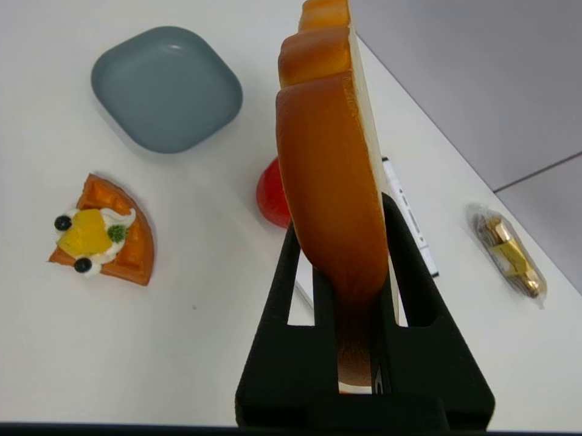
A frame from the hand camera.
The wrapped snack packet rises 40 millimetres from the table.
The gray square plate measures 133 millimetres across.
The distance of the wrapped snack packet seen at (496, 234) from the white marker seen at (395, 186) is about 136 millimetres.
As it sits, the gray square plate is 20 millimetres tall.
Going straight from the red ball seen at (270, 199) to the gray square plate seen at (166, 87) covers 178 millimetres.
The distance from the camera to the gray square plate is 429 millimetres.
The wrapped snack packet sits 473 millimetres from the camera.
